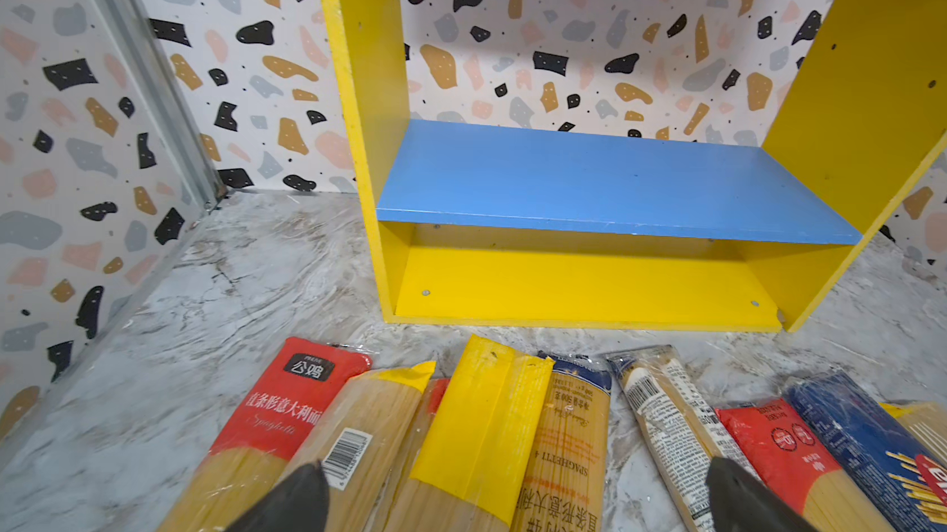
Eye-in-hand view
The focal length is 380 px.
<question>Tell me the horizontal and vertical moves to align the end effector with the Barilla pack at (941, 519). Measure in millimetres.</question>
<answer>Just 338 millimetres right and 210 millimetres down.</answer>
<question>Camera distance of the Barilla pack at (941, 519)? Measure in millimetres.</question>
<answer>299 millimetres or so.</answer>
